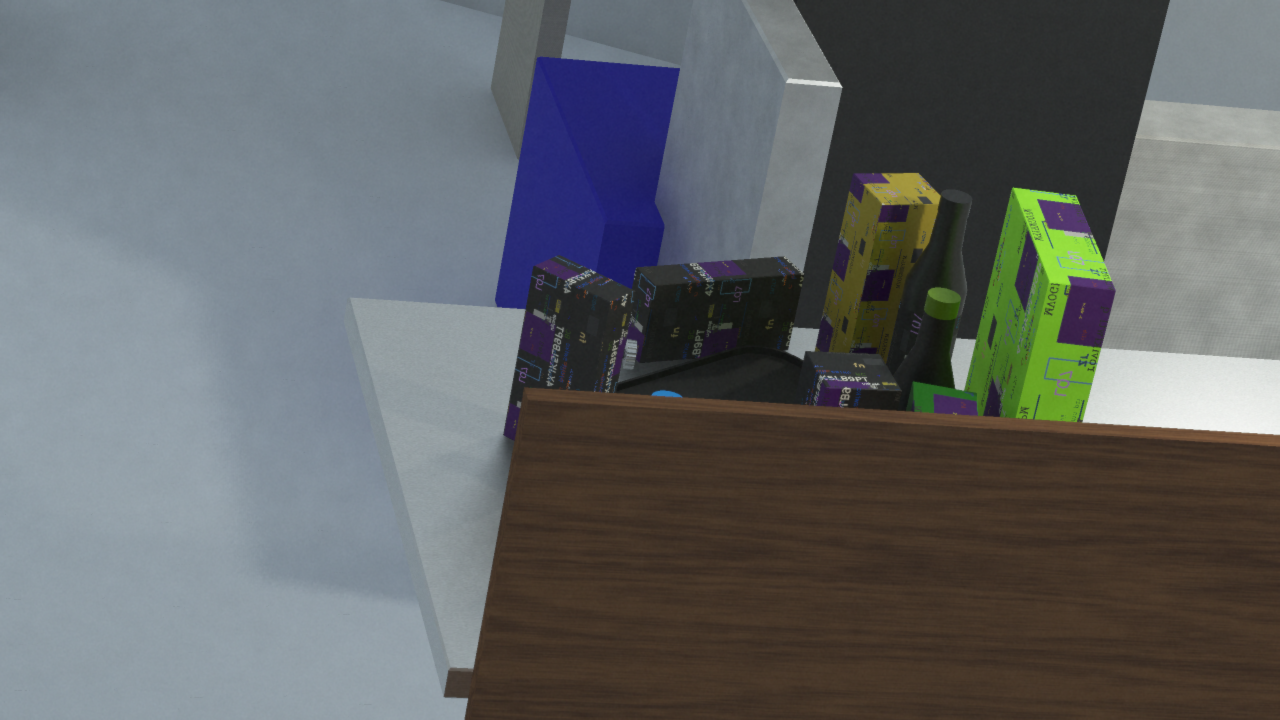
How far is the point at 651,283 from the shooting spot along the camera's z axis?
3.721m

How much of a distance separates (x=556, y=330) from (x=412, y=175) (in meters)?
2.634

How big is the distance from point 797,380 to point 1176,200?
1.879 m

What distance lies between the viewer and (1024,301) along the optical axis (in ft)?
11.323

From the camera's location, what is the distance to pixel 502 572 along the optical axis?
2.997 metres

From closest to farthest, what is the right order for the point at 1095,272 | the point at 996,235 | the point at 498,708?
the point at 498,708 → the point at 1095,272 → the point at 996,235

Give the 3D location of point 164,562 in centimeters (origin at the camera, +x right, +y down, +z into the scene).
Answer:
(-60.5, 25.7, 493.4)

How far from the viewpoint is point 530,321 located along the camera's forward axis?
3.518 m

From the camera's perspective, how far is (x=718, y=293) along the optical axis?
12.333 ft

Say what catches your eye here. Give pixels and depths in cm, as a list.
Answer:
- box (875, 260): 372.2 cm

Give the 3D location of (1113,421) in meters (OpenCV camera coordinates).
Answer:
(0.466, 0.061, 3.821)

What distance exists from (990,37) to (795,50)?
435 mm

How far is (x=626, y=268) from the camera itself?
515.6 centimetres

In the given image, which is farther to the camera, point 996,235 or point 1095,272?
point 996,235

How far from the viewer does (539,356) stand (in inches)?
138.72

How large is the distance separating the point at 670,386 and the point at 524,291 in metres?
1.863

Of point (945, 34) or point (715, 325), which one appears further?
point (945, 34)

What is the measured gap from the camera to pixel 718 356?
378.0 cm
